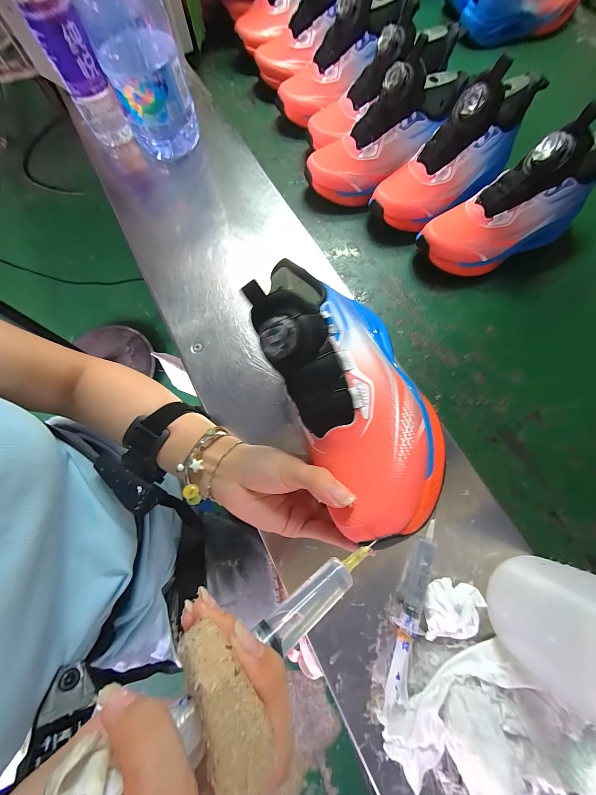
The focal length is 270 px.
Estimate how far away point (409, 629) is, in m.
0.243
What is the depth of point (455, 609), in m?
0.242
